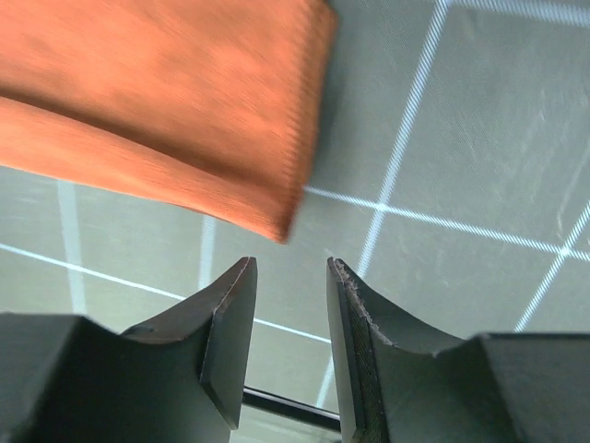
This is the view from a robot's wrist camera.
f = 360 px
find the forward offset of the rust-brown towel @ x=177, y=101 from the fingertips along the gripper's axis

9.2 centimeters

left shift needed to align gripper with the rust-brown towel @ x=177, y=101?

Yes

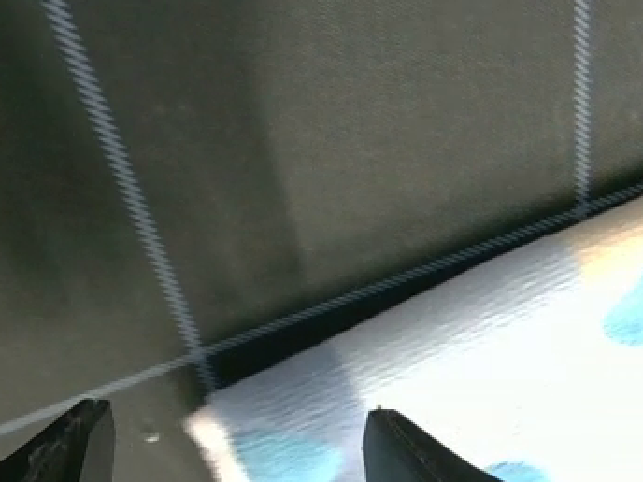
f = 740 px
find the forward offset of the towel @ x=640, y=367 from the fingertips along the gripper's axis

4.3 centimeters

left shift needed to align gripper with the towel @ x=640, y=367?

No

